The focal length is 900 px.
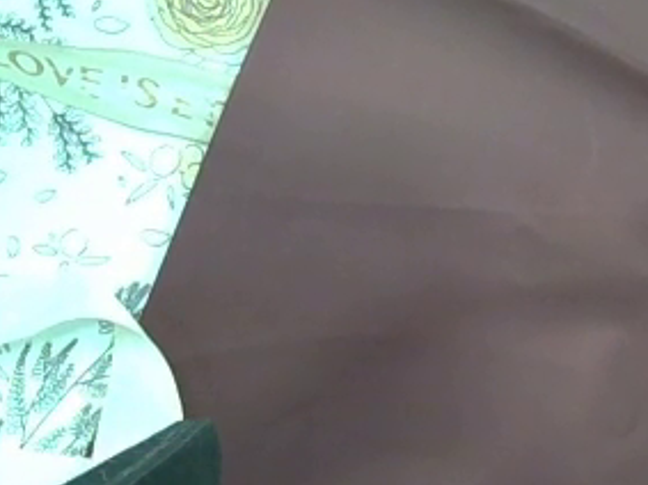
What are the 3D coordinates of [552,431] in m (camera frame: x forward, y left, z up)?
(0.269, -0.071, -0.058)

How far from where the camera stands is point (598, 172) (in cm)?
26.9

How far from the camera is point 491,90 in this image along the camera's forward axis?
0.892 feet

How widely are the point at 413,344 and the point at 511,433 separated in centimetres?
4.1

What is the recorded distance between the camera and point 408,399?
0.895 feet

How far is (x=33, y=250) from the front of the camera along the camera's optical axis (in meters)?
0.28

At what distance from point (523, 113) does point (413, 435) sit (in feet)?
0.34

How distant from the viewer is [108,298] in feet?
0.92

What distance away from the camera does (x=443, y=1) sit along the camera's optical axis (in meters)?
0.27

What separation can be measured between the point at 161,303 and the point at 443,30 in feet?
0.38

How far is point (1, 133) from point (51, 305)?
0.171 ft

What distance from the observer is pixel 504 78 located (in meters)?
0.27

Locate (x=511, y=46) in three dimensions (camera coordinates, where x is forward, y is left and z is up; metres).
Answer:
(0.272, -0.057, 0.059)

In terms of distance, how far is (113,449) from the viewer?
27.9 cm

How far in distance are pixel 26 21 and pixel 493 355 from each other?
0.554ft

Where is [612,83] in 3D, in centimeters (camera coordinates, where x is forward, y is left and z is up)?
(26.9, -8.8, 4.9)

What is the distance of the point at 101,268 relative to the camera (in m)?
0.28

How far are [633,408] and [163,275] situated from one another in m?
0.15
